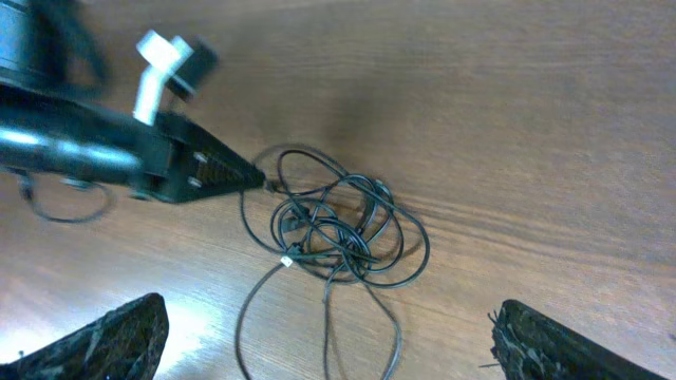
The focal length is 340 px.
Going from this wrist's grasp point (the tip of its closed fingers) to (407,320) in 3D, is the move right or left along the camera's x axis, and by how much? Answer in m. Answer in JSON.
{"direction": "right", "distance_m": 0.068}

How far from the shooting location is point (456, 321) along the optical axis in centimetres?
30.7

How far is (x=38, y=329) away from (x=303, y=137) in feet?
1.725

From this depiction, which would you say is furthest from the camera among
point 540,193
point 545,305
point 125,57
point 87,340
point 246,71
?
point 125,57

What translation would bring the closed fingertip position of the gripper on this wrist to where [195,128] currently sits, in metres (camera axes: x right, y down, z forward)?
(-0.106, -0.081, 0.167)

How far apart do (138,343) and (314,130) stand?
35.1 centimetres

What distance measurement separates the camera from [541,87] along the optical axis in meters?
0.324

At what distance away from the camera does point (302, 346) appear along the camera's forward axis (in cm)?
35.8

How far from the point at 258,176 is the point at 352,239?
117 millimetres

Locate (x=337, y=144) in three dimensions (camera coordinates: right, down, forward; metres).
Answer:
(0.003, -0.052, 0.398)

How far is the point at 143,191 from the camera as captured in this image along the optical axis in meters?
0.240

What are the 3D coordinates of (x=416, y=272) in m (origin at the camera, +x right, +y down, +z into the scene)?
(0.078, 0.081, 0.329)

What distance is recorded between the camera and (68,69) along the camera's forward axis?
23.3 cm

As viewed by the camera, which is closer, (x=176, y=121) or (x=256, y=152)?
(x=176, y=121)

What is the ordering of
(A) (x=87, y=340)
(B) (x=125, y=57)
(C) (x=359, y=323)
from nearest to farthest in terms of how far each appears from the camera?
(A) (x=87, y=340) → (C) (x=359, y=323) → (B) (x=125, y=57)

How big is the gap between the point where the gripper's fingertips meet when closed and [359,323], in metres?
0.266

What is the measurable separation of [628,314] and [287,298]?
302mm

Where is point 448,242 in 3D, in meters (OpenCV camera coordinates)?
(0.107, 0.051, 0.325)

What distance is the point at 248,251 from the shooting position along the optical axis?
41.2cm

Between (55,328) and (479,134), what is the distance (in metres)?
0.656

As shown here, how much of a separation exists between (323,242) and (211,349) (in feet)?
0.620

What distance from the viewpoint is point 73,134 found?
22.4cm

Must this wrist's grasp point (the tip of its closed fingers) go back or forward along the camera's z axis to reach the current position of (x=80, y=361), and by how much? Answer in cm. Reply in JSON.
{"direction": "back", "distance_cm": 3.1}

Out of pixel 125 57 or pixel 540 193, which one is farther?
pixel 125 57

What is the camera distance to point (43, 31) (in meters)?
0.204

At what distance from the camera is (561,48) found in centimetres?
32.5

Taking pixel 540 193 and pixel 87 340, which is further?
pixel 540 193
